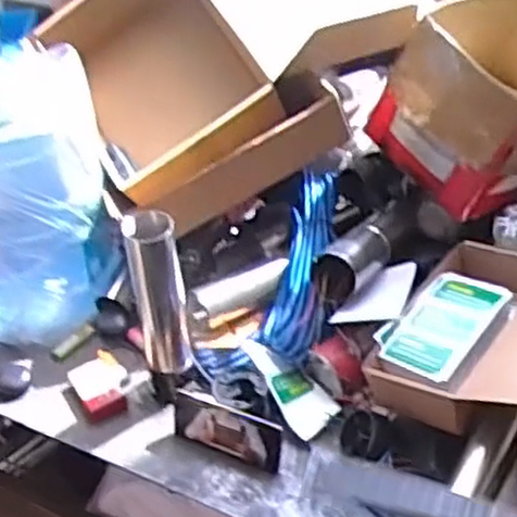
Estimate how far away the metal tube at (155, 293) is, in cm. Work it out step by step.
Edge pixels: (144, 210), (172, 377)
Physical size ≈ 22.9 cm
Size in the image = sqrt((172 - 144)^2 + (377 - 210)^2) = 169 px
Focal length ≈ 820 px
Depth = focal length * physical size / size in the image = 820 * 22.9 / 169 = 111.1 cm
